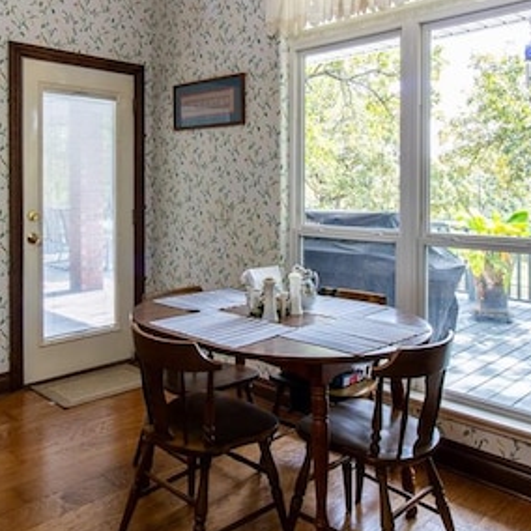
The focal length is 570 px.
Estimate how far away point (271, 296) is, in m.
2.174
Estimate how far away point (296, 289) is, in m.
2.230
